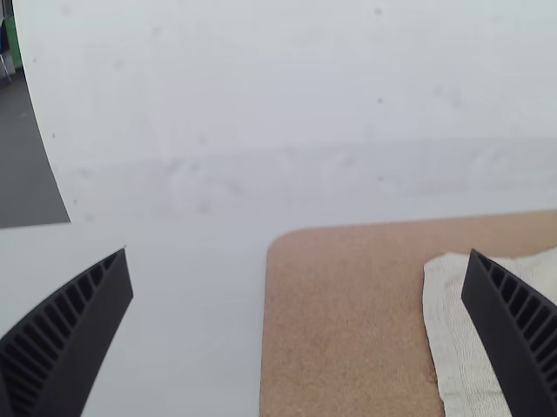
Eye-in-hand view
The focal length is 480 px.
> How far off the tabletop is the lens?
279 mm
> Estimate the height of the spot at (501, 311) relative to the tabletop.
195 mm
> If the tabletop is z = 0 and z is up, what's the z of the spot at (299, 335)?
0 mm
